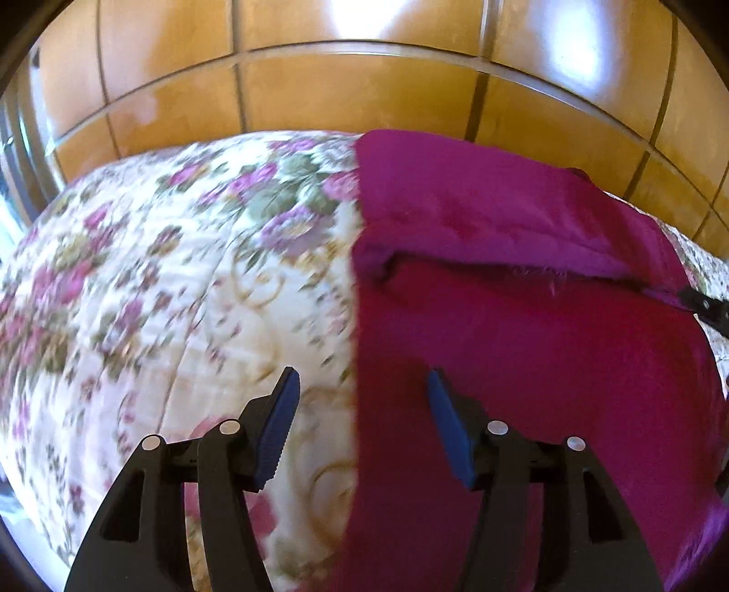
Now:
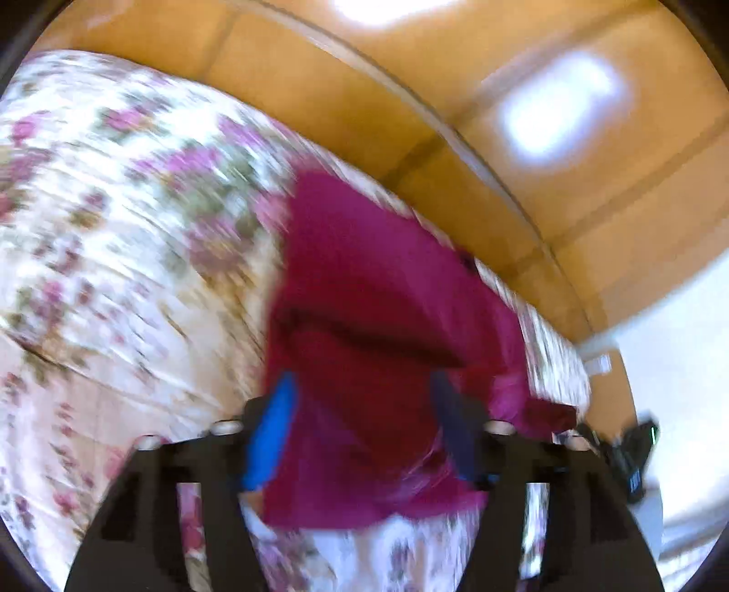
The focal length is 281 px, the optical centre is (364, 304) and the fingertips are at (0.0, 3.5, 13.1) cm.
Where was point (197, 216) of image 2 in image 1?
[268, 215]
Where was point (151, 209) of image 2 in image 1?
[221, 223]
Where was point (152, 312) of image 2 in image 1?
[228, 299]
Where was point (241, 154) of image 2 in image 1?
[301, 157]
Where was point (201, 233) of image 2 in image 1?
[276, 226]
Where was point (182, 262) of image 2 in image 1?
[261, 253]
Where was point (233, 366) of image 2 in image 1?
[318, 329]
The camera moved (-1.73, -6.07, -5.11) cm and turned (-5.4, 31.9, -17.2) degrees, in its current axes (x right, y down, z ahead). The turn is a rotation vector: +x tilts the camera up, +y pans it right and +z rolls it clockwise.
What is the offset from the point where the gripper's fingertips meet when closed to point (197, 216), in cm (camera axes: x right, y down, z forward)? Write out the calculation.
Match in image 1: (268, 215)
Lens distortion: large, but it has little effect on this depth
With the camera's turn undone = (268, 215) rotated by (5.4, -31.9, 17.2) degrees = (73, 67)
Parallax in y = 67 - 216 = -149 px
Pixels from centre = 67 - 304 = -237 px
Depth = (focal length · move down - pixels from centre · move ahead) / parallax = (281 · (-6.07) - (-237) · (-5.11)) / (-149) = (-1705.67 - 1211.07) / (-149) = -2916.74 / (-149) = 19.6 cm
Right of the camera ≈ -14.0 cm
Down from the camera ≈ -7.3 cm
From the fingertips = (right, down, depth) - fingertips = (-14.0, -7.3, 19.6) - (0.0, 3.5, 13.1) = (-14.0, -10.8, 6.5) cm
Would the fingertips close on that exact spot? no
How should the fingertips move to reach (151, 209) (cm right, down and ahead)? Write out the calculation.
Match in image 1: (221, 223)
Lens distortion: too large to triangulate
Depth by eye ≈ 16.8 cm
Right of the camera ≈ -17.1 cm
Down from the camera ≈ -7.7 cm
From the fingertips = (right, down, depth) - fingertips = (-17.1, -7.7, 16.8) - (0.0, 3.5, 13.1) = (-17.1, -11.2, 3.7) cm
Would the fingertips close on that exact spot? no
